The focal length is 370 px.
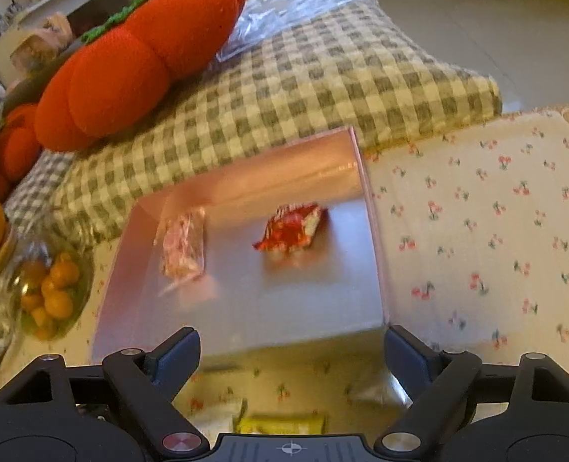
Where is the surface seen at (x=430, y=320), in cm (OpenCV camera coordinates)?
(10.0, 6.0, 23.6)

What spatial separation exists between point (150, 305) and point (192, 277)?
0.057 metres

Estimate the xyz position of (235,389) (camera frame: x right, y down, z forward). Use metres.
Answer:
(-0.037, 0.118, 0.261)

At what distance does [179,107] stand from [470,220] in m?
0.356

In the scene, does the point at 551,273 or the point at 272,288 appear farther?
the point at 272,288

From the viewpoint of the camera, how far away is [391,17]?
4.300 ft

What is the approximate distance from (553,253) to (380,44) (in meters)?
0.285

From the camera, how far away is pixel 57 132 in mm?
407

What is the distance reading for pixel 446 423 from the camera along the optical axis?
0.061 meters

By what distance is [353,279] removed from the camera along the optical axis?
0.280m

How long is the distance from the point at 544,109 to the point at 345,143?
0.227m

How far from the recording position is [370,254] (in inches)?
11.34

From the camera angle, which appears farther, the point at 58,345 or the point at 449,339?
the point at 58,345

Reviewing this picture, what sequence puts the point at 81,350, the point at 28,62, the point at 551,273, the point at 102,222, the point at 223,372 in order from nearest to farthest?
the point at 551,273 → the point at 223,372 → the point at 81,350 → the point at 102,222 → the point at 28,62

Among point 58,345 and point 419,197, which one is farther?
point 58,345

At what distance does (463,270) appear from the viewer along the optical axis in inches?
9.80

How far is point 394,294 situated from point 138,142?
0.347 meters

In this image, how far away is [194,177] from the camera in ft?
1.230

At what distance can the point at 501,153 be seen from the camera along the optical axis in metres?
0.297

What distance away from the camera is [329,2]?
0.506 meters

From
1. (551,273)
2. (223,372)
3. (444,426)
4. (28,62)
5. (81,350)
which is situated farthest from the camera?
(28,62)

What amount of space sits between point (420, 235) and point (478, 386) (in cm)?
21.7

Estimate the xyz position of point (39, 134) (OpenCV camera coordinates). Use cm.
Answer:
(-33.4, -13.4, 41.8)
